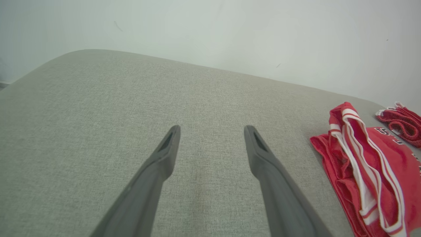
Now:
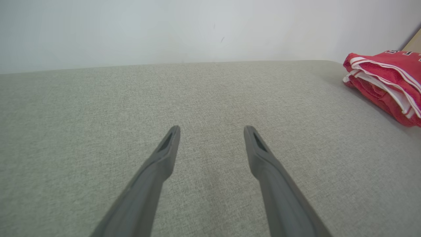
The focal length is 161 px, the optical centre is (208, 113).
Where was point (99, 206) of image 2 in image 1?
[210, 118]
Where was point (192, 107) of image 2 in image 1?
[255, 95]
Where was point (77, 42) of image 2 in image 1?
[181, 45]
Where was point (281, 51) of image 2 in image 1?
[331, 82]
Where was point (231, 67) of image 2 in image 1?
[283, 82]
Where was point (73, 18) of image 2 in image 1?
[185, 30]
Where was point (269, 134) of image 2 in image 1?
[301, 121]
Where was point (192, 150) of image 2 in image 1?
[253, 113]
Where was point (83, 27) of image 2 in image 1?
[188, 37]
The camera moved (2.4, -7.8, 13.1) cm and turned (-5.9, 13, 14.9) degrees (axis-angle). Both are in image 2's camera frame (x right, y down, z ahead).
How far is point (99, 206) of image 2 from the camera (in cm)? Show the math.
In image 1: (210, 118)
Lens distortion: small
Without the rotation = (210, 118) rotated by (5.9, -13, -14.9) degrees = (172, 106)
Parallax in y = 106 − 206 = -100 px
Pixels from centre = 106 − 113 = -7 px
Depth = (focal length × move down − pixels from centre × move ahead) / parallax = (161 × (-7.8) − (-7) × 13.1) / (-100) = (-1255.8 − (-91.7)) / (-100) = -1164.1 / (-100) = 11.6 cm
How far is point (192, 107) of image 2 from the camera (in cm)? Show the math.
In image 1: (255, 95)
Lens distortion: small
Without the rotation = (255, 95) rotated by (5.9, -13, -14.9) degrees = (210, 72)
Parallax in y = 72 − 107 = -35 px
Pixels from centre = 72 − 113 = -41 px
Depth = (focal length × move down − pixels from centre × move ahead) / parallax = (161 × (-7.8) − (-41) × 13.1) / (-35) = (-1255.8 − (-537.1)) / (-35) = -718.7 / (-35) = 20.5 cm
